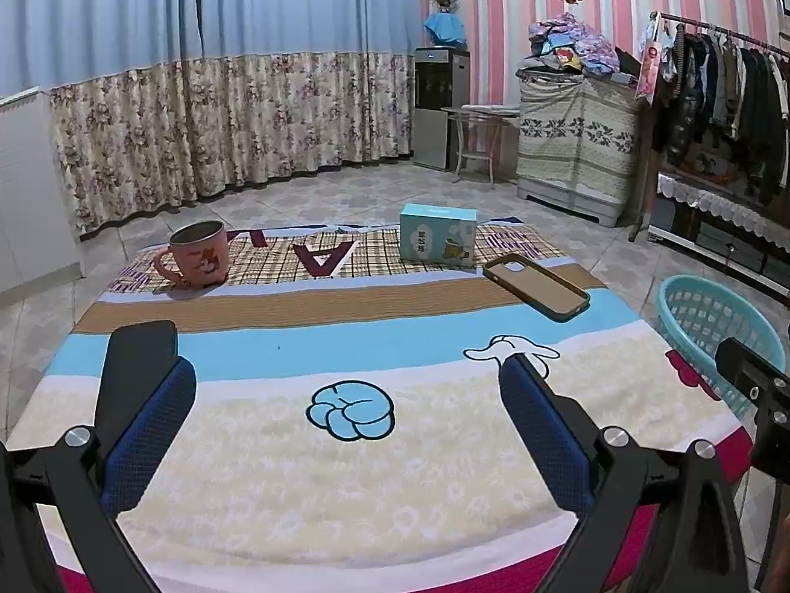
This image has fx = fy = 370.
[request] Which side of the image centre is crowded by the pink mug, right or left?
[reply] Left.
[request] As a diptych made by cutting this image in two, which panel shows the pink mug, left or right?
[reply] Left.
